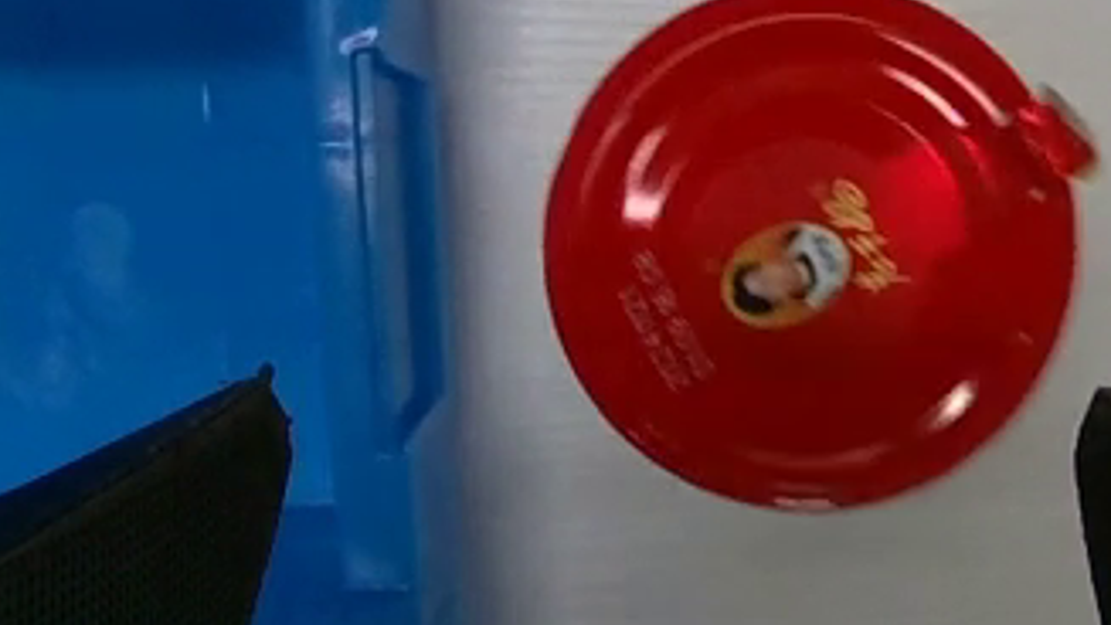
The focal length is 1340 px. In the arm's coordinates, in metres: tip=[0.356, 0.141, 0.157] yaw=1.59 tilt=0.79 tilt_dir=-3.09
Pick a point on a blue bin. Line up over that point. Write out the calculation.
Blue bin: at (42, 93)
Going straight down, the gripper lands at: (687, 388)
Offset right in the image ≈ -0.152 m
Offset up in the image ≈ 0.039 m
Image right, in the arm's axes = (cos(yaw), sin(yaw)) = (cos(1.59), sin(1.59)) = (-0.019, 1.000)
Image up, in the arm's axes = (-sin(yaw), cos(yaw)) = (-1.000, -0.019)
Move = offset right × image right + offset up × image up = -0.152 × (-0.019, 1.000) + 0.039 × (-1.000, -0.019) = (-0.036, -0.153) m
New position = tip + move = (0.356, 0.141) + (-0.036, -0.153) = (0.320, -0.012) m
Distance to move = √((-0.036)² + (-0.153)²) = 0.157 m
Lined up before moving (within 0.02 m)? 0.157 ≥ 0.02, so no
